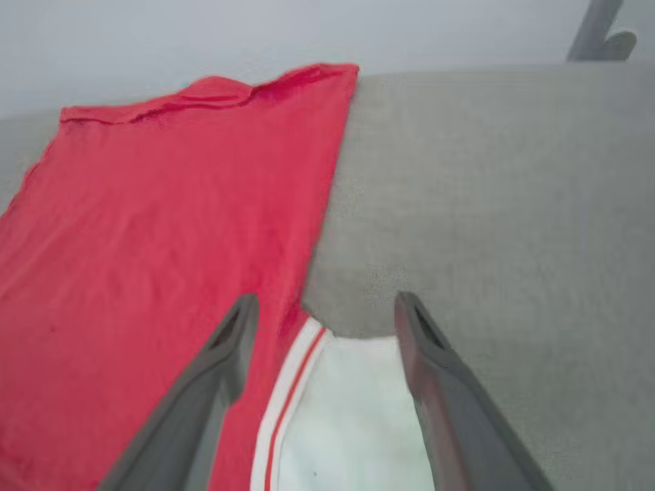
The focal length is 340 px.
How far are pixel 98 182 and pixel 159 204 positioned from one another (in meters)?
0.09

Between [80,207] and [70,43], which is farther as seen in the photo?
[70,43]

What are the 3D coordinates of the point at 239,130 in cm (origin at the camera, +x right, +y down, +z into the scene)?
(-8.8, -11.4, 33.2)

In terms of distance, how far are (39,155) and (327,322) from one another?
0.41m

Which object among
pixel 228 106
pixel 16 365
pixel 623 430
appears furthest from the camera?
pixel 228 106

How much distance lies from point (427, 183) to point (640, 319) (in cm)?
15.5

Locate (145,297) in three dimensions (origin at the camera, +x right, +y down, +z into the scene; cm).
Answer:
(-14.2, 4.1, 25.7)

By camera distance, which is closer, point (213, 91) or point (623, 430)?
point (623, 430)

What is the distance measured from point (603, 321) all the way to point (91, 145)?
48.5 cm

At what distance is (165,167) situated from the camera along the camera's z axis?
12.57 inches

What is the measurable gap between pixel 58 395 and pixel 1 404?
4.3 cm

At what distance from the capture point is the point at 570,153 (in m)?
0.26

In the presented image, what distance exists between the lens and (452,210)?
246 millimetres

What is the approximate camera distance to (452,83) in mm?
311

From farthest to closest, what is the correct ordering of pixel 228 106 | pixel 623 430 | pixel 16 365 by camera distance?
pixel 228 106 > pixel 16 365 > pixel 623 430

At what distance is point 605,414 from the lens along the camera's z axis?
0.18 metres

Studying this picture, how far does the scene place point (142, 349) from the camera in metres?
0.24

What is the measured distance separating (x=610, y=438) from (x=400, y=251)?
15.3cm

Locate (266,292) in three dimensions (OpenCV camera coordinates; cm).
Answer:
(-4.3, 3.3, 23.3)

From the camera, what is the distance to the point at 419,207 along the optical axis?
0.25m

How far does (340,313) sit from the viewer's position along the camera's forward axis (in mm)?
223

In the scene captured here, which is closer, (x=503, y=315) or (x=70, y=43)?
(x=503, y=315)

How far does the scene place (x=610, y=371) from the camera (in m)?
0.19
